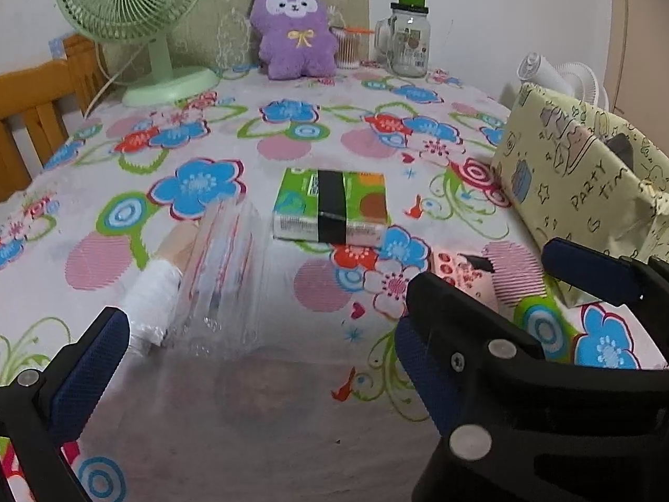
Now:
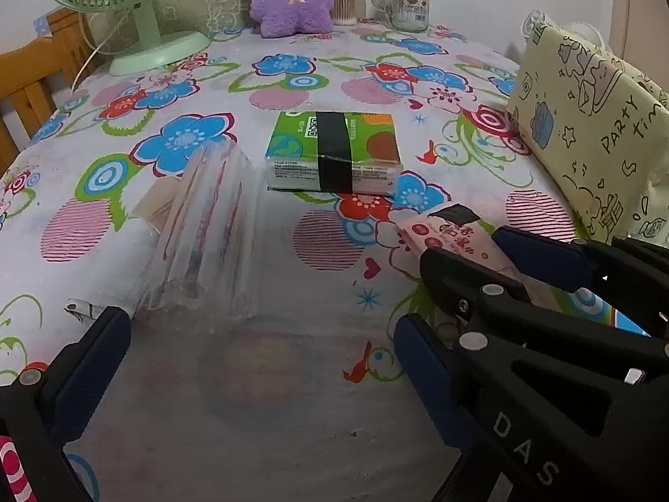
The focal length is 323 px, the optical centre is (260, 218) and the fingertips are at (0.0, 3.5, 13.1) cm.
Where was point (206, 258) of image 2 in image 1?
[224, 298]
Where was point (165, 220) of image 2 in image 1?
[187, 263]
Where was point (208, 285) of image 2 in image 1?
[225, 320]
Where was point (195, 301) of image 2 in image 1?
[216, 334]
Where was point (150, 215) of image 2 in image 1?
[172, 257]
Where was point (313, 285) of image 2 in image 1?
[309, 322]
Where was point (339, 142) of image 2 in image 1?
[337, 201]
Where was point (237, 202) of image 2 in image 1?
[248, 250]
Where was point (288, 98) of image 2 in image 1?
[292, 149]
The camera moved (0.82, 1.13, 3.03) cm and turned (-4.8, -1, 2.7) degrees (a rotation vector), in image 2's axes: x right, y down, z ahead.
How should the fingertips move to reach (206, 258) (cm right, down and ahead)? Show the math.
Match in image 1: (224, 298)
Lens distortion: small
Corrected for the turn = (224, 298) rotated by (4.8, 1, -2.7) degrees = (233, 271)
Disparity in x = 233 - 206 = 27 px
Pixels from centre = 233 - 260 = -27 px
Depth = (focal length * move right - pixels from centre * move ahead) / disparity = (323 * 0.82 - (-27) * 3.03) / 27 = (264.86 - (-81.81)) / 27 = 346.67 / 27 = 12.8 cm
Right of the camera = (x - centre x) * depth / focal length = (206 - 260) * 12.8 / 323 = -2.1 cm
Down from the camera = (y - centre y) * depth / focal length = (258 - 218) * 12.8 / 323 = 1.6 cm
From the fingertips = (right, down, depth) - fingertips = (-2.1, 1.6, 12.8) - (0.0, 3.5, 13.1) = (-2.1, -1.9, -0.3) cm
Between the fingers? maybe
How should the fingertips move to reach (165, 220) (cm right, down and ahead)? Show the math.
Match in image 1: (187, 263)
Lens distortion: small
Corrected for the turn = (187, 263) rotated by (4.8, 1, -2.7) degrees = (195, 239)
Disparity in x = 195 - 165 = 30 px
Pixels from centre = 195 - 260 = -65 px
Depth = (focal length * move right - pixels from centre * move ahead) / disparity = (323 * 0.82 - (-65) * 3.03) / 30 = (264.86 - (-196.95)) / 30 = 461.81 / 30 = 15.4 cm
Right of the camera ≈ -4.7 cm
Down from the camera ≈ 0.1 cm
From the fingertips = (right, down, depth) - fingertips = (-4.7, 0.1, 15.4) - (0.0, 3.5, 13.1) = (-4.7, -3.4, 2.3) cm
Between the fingers? no
